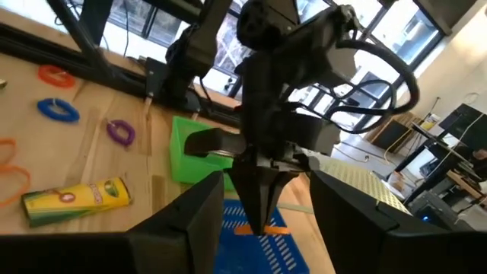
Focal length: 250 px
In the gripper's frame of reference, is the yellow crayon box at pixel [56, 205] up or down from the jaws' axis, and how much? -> In the eye-in-hand camera, the up/down gap between the gripper's aim and the yellow crayon box is 10.1 cm down.
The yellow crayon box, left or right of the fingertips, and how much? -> Measured sideways from the fingers, the position of the yellow crayon box is 21.1 cm to the left.
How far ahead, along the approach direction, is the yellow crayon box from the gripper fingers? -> Along the tool axis, the yellow crayon box sits beyond the tool tip by 11.6 cm.
